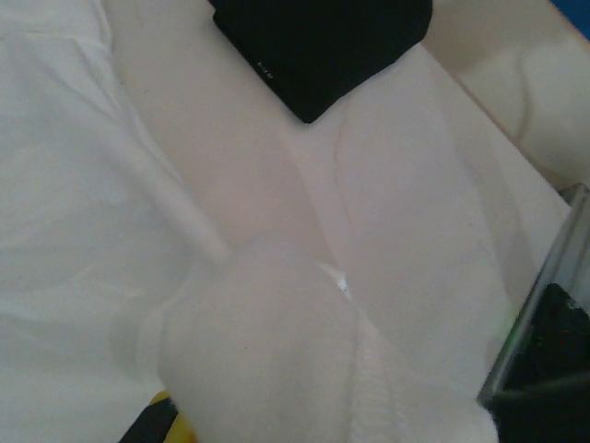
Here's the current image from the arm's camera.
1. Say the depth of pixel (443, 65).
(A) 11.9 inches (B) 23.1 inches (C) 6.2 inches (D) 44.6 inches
B
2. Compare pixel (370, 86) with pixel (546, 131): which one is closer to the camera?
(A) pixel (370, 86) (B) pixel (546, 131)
A
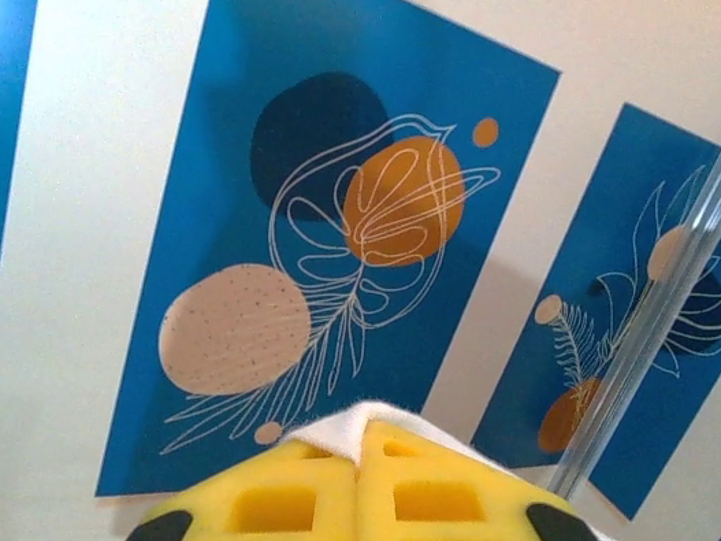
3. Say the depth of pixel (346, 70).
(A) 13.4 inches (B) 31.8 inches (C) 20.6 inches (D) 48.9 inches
C
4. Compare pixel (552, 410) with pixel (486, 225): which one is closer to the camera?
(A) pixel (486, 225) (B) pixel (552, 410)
A
